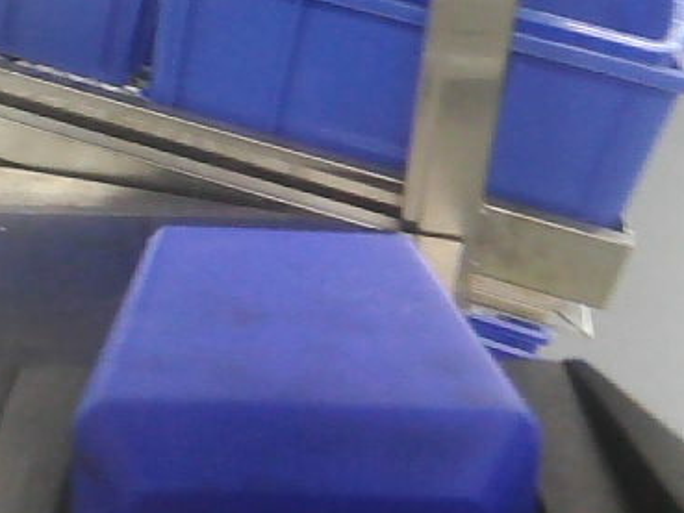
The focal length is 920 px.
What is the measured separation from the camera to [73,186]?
763 millimetres

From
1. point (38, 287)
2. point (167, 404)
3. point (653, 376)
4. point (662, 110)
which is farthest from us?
point (653, 376)

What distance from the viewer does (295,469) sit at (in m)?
0.080

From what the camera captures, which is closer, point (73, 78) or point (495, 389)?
point (495, 389)

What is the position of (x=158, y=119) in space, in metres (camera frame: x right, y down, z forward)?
(-0.161, -0.120, 0.788)

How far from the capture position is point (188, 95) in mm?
802

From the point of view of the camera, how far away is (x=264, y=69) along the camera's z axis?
780mm

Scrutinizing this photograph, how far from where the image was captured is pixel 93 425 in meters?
0.079

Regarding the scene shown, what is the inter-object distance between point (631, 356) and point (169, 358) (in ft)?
6.773

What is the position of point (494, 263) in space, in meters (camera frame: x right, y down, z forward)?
(0.130, 0.006, 0.801)

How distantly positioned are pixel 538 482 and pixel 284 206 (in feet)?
2.238

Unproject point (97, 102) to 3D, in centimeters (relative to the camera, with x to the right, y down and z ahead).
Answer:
(-21.6, -13.5, 79.0)

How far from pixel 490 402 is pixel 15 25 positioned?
86.4cm

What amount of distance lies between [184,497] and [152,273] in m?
0.035

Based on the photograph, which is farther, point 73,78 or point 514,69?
point 73,78

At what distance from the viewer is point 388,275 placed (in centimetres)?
10.9

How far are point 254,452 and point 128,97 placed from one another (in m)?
0.768

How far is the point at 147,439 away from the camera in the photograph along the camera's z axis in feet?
0.260

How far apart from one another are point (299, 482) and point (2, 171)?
75.8 cm

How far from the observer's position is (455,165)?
2.356 ft

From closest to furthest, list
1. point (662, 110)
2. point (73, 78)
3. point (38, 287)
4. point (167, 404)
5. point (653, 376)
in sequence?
1. point (167, 404)
2. point (38, 287)
3. point (662, 110)
4. point (73, 78)
5. point (653, 376)

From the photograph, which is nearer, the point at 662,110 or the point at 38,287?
the point at 38,287

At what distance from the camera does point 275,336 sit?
0.092m
